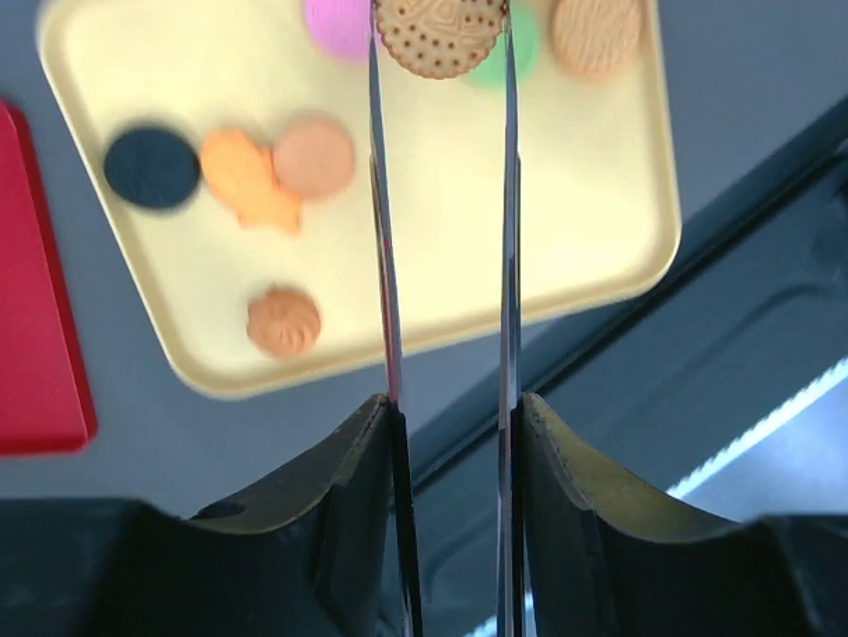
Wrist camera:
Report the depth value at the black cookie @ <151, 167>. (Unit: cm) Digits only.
28.2
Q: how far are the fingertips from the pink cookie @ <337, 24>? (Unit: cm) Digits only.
22.7
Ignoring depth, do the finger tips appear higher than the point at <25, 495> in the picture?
yes
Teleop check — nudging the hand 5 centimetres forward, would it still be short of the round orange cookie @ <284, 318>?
yes
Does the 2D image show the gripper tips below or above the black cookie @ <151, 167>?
below
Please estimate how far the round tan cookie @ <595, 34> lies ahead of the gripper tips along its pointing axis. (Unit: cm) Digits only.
22.4
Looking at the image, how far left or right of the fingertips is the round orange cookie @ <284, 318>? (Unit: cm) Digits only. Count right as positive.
-9.8
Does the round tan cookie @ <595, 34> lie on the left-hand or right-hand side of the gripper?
right
